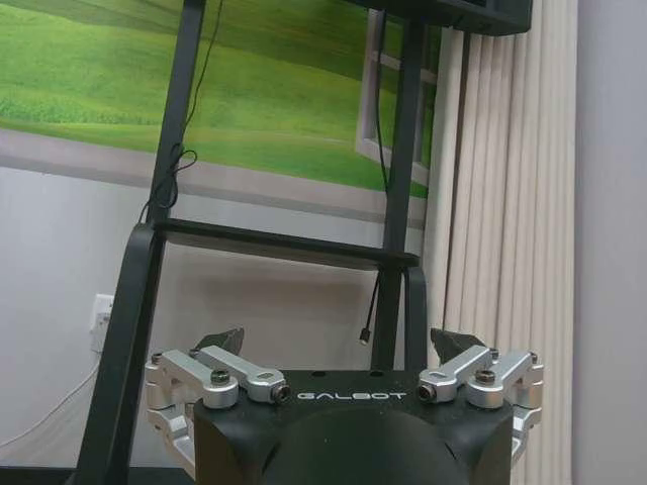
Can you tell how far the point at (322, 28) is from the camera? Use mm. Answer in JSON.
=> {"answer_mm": 1027}
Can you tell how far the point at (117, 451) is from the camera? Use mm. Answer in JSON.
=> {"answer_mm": 728}
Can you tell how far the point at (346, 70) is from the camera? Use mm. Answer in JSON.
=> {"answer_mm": 1032}
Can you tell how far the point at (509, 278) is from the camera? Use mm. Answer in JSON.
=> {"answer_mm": 913}
